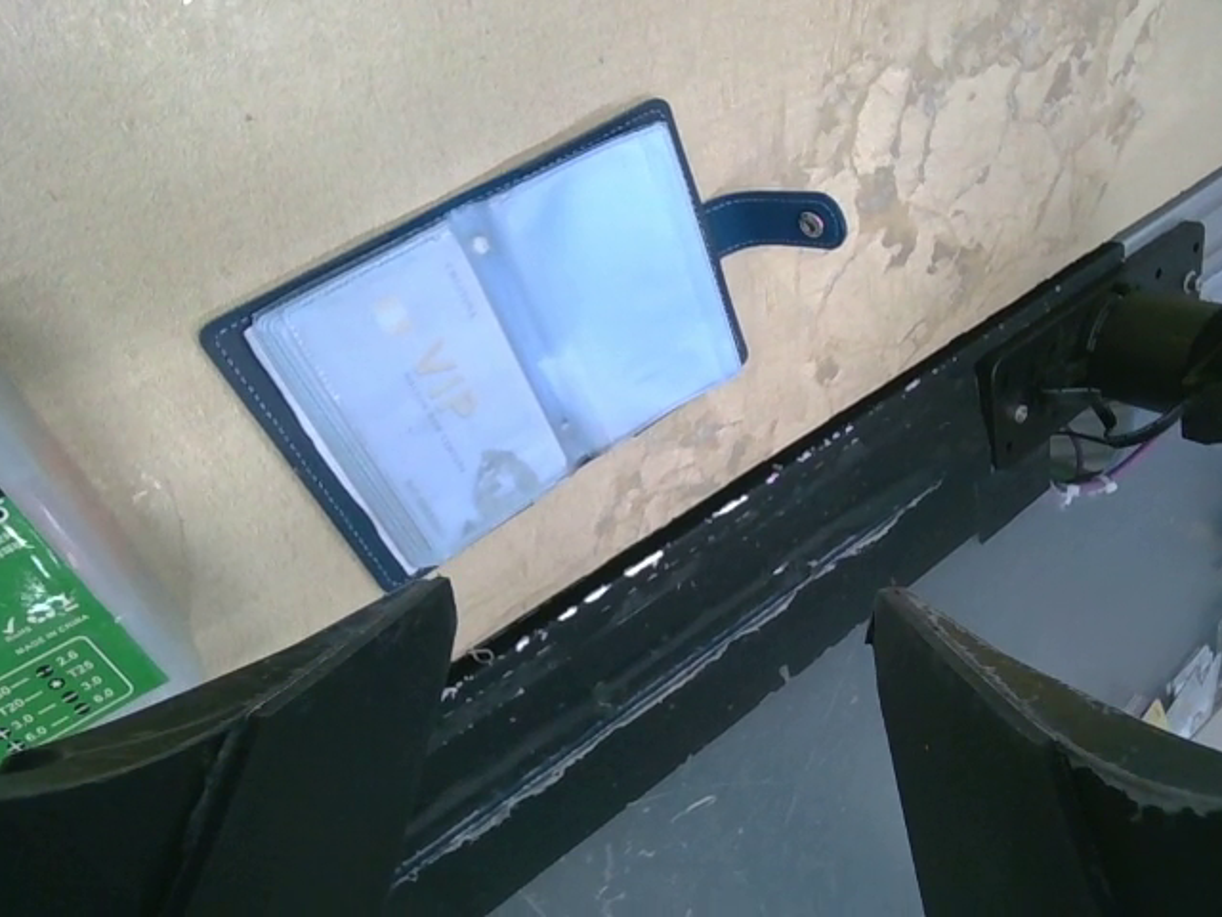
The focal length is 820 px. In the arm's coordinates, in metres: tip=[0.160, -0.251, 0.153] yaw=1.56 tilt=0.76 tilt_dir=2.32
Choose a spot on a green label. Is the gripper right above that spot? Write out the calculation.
Green label: at (14, 663)
Where the gripper would land: (425, 418)
Offset right in the image ~ -0.107 m
Offset up in the image ~ -0.032 m
Image right, in the arm's axes = (cos(yaw), sin(yaw)) = (cos(1.56), sin(1.56)) = (0.011, 1.000)
Image up, in the arm's axes = (-sin(yaw), cos(yaw)) = (-1.000, 0.011)
Move = offset right * image right + offset up * image up = -0.107 * (0.011, 1.000) + (-0.032) * (-1.000, 0.011) = (0.031, -0.107) m
New position = tip + move = (0.160, -0.251) + (0.031, -0.107) = (0.191, -0.358) m
Length of the move = sqrt(0.031**2 + (-0.107)**2) = 0.111 m
Lined up (within 0.02 m)? 0.111 >= 0.02, so no
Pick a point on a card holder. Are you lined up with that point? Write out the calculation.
Card holder: at (485, 344)
Where the gripper would land: (425, 418)
Offset right in the image ~ 0.020 m
Offset up in the image ~ 0.021 m
Image right, in the arm's axes = (cos(yaw), sin(yaw)) = (cos(1.56), sin(1.56)) = (0.011, 1.000)
Image up, in the arm's axes = (-sin(yaw), cos(yaw)) = (-1.000, 0.011)
Move = offset right * image right + offset up * image up = 0.020 * (0.011, 1.000) + 0.021 * (-1.000, 0.011) = (-0.021, 0.020) m
New position = tip + move = (0.160, -0.251) + (-0.021, 0.020) = (0.139, -0.231) m
Length of the move = sqrt((-0.021)**2 + 0.020**2) = 0.029 m
Lined up (within 0.02 m)? 0.029 >= 0.02, so no
